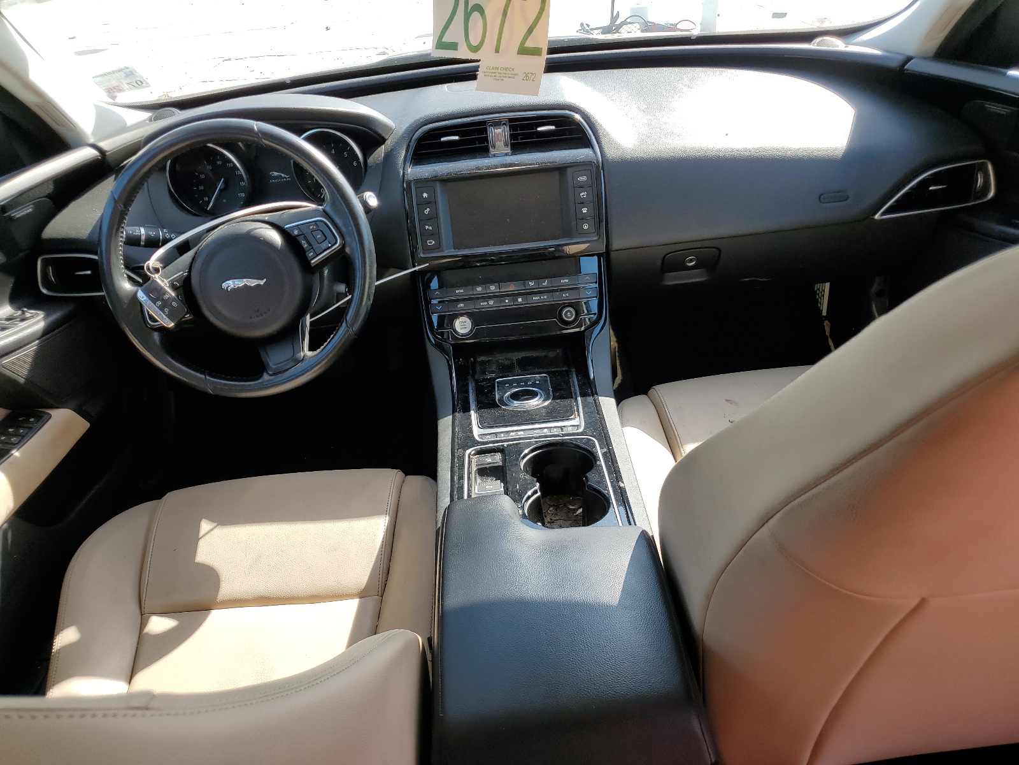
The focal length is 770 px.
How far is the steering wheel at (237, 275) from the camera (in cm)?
105.4
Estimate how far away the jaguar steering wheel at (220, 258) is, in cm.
105.4
